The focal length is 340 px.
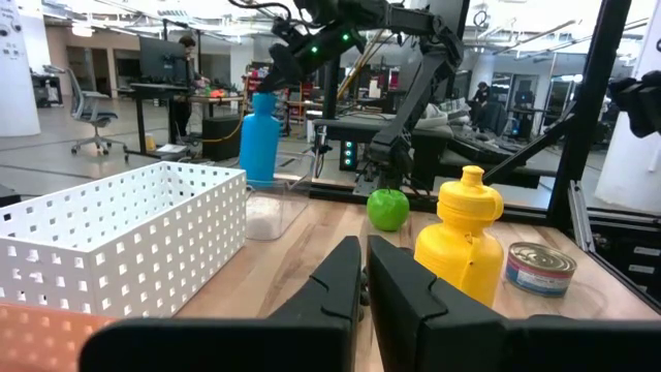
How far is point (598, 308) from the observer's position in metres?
0.433

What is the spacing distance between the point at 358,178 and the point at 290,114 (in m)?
4.642

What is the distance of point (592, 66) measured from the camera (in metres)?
0.618

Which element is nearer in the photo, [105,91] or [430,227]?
[430,227]

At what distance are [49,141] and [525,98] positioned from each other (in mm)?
6811

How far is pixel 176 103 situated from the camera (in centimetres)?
455.0

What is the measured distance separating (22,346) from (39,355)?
0.016 m

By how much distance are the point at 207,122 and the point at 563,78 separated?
4.728 metres

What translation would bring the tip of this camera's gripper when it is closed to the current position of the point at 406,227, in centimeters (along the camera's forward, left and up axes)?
(54.6, -13.3, -5.7)

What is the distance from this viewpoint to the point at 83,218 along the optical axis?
15.47 inches

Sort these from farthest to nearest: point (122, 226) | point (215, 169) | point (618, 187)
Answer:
point (618, 187) > point (215, 169) > point (122, 226)

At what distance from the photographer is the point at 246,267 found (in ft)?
1.549

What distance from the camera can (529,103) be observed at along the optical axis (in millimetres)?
4479

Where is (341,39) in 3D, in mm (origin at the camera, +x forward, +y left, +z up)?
(590, -14, 264)

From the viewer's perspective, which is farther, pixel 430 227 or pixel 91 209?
pixel 91 209

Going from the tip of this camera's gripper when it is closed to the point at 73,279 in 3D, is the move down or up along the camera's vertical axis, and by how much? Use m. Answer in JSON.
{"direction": "down", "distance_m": 0.050}

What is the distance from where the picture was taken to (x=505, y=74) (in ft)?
14.611

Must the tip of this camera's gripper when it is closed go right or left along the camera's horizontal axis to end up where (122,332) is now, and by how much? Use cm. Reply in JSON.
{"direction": "left", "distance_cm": 3.2}

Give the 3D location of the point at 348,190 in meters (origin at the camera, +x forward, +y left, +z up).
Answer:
(0.825, -0.037, -0.004)

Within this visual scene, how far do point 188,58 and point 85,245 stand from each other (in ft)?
14.480

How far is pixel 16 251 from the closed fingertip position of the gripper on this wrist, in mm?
294

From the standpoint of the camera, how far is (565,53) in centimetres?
427.9

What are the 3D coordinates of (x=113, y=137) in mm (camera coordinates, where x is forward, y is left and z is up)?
(4811, 3194, 740)

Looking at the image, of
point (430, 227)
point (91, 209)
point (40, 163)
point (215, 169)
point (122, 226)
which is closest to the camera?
point (430, 227)

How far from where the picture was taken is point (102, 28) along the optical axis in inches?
194.16

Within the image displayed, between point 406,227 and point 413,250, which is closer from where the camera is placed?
point 413,250

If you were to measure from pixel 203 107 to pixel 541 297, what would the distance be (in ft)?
16.294
